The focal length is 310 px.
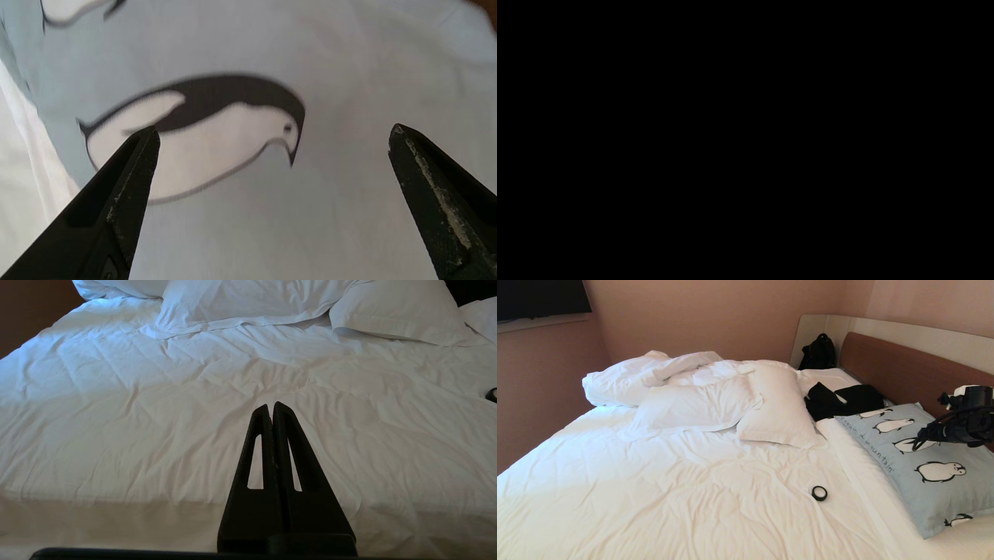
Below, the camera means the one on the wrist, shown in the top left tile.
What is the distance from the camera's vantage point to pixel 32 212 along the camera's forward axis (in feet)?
1.190

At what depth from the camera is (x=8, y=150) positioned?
0.374m

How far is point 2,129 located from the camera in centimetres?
37.7

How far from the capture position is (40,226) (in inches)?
14.18

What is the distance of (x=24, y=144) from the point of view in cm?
37.8

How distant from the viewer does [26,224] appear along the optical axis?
14.11 inches

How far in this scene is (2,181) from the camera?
36.5 cm

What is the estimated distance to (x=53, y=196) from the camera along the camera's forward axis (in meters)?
0.367

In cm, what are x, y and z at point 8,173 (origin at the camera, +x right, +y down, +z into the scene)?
(-28.2, 3.9, 36.8)

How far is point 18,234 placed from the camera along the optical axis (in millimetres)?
355
